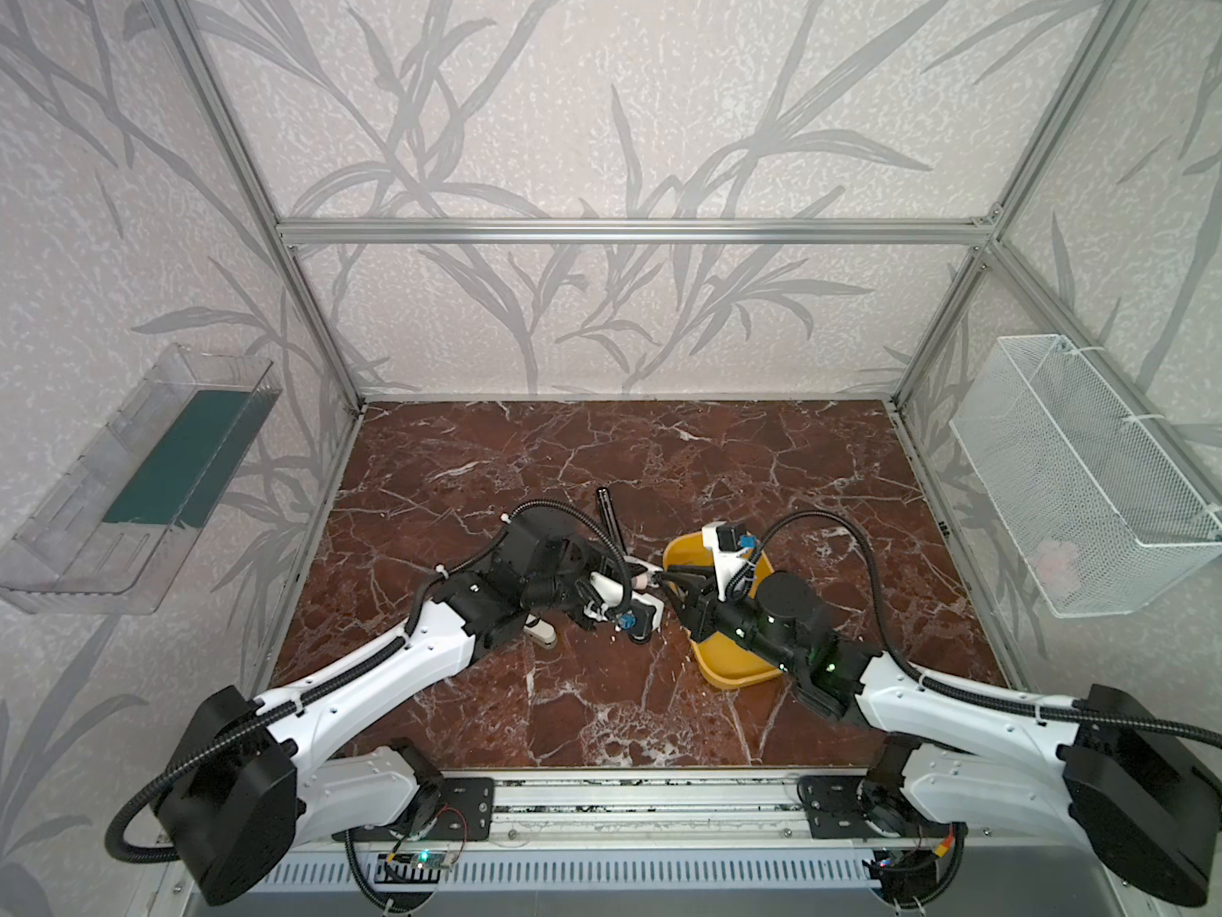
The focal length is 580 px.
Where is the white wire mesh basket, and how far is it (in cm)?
(1080, 523), 79.9 cm
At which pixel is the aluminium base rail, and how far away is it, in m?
(447, 807), 0.747 m
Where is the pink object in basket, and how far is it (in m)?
(1055, 557), 0.750 m
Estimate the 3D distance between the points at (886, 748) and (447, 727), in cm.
58.1
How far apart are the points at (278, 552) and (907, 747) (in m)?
0.998
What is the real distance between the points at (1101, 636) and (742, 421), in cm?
65.3
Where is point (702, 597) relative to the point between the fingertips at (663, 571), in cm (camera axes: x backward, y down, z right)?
10.1, 1.0, 3.7
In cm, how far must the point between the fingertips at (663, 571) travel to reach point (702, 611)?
11.2
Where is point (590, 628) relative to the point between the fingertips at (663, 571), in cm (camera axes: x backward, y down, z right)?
10.0, 4.7, -9.8
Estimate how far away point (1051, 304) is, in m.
0.852
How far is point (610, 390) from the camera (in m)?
1.265
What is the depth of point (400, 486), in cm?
110.0
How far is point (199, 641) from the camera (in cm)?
81.5
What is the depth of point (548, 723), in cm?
82.8
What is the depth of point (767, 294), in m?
1.094
